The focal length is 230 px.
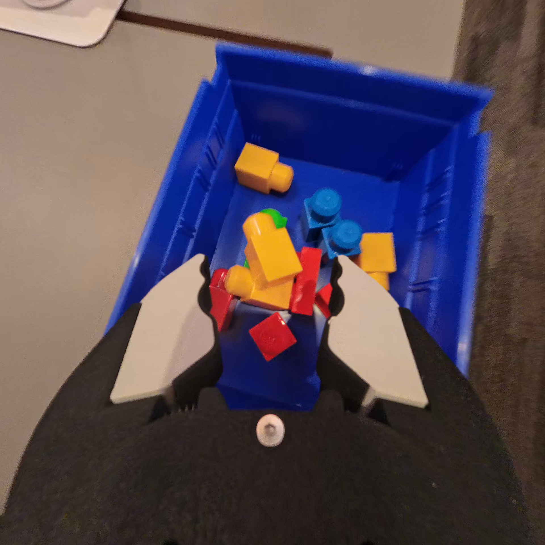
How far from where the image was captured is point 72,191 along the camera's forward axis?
0.275m

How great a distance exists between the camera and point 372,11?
31.4 centimetres

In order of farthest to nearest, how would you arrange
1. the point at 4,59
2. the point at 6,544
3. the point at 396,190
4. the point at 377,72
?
the point at 4,59 → the point at 396,190 → the point at 377,72 → the point at 6,544

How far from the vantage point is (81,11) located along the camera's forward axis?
0.323m

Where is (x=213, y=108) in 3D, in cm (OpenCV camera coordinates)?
(-4.9, -13.8, 19.2)

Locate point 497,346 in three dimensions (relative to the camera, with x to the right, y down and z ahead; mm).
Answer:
(910, 298, 925)

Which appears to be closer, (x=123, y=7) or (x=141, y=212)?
(x=141, y=212)

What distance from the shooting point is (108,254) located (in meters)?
0.259

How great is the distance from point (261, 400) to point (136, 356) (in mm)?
184

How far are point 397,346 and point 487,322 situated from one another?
1230mm

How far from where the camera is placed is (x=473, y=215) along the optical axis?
15.1cm

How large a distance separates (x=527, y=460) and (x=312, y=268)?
51.53 inches

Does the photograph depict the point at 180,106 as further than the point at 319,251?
Yes

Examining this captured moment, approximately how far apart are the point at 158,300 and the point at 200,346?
3.1 centimetres

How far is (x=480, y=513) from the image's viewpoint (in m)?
0.041

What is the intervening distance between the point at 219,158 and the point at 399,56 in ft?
0.946

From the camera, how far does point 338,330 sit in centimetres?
7.9

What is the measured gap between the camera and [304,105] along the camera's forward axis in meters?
0.208

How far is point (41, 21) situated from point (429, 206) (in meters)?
0.560

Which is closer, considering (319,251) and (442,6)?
(319,251)

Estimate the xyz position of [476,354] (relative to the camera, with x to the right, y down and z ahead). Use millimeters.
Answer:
(821, 330, 922)

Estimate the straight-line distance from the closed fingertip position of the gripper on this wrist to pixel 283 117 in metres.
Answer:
0.164

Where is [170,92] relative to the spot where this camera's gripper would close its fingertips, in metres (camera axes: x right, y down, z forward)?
(-0.133, -0.226, 0.155)

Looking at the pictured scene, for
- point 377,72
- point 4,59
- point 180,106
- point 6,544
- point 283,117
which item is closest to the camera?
point 6,544

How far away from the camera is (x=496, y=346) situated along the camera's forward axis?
925 millimetres

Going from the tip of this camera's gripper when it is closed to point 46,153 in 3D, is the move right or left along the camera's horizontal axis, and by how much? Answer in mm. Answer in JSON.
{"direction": "left", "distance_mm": 282}

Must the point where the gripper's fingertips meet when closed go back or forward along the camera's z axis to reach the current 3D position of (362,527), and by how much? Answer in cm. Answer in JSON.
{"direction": "back", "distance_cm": 10.6}
